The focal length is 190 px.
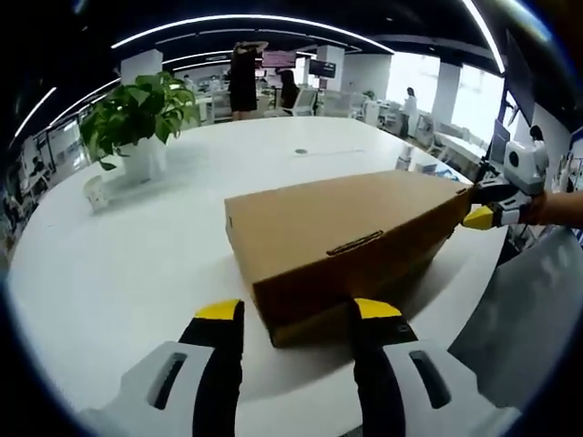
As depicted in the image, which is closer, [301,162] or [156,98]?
[156,98]

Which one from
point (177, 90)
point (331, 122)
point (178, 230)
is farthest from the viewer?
point (331, 122)

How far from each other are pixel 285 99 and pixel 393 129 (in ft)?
10.254

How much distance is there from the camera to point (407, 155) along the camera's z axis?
1.268 feet

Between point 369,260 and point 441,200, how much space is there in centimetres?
10.8

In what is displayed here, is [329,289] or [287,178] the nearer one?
[329,289]

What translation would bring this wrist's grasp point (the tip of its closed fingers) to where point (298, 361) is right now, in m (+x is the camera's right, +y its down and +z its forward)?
(0.002, 0.100, 0.034)

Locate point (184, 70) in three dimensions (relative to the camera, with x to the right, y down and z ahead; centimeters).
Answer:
(-363.1, -463.5, 394.1)

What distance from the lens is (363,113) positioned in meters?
3.534

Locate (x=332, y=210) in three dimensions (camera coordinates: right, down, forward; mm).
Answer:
(24, -4, 140)

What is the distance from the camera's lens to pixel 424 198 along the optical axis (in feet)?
0.495

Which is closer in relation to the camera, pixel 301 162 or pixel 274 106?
pixel 301 162

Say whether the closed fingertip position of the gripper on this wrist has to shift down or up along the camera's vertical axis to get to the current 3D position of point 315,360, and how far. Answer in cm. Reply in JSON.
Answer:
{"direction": "down", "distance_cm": 10.0}

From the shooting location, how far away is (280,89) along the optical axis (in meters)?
2.725

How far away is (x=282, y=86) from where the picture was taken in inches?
94.74

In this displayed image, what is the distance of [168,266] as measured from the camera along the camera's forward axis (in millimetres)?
230

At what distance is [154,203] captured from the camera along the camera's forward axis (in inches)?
13.40

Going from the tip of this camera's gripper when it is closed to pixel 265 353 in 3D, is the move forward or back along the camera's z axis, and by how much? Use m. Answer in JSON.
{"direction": "forward", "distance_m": 0.039}

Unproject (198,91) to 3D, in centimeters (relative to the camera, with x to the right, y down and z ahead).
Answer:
(-289.1, -359.0, 409.8)

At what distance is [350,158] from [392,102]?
195.66 inches

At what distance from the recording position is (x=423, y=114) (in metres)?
3.768

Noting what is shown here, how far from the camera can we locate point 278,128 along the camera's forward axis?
2.610ft

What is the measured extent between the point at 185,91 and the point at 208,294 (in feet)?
1.809

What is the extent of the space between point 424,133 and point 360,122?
404.5cm

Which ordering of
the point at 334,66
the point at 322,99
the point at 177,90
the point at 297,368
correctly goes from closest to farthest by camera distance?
the point at 297,368
the point at 177,90
the point at 322,99
the point at 334,66

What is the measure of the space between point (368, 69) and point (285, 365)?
699.4 centimetres

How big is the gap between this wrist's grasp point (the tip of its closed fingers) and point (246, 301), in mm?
115
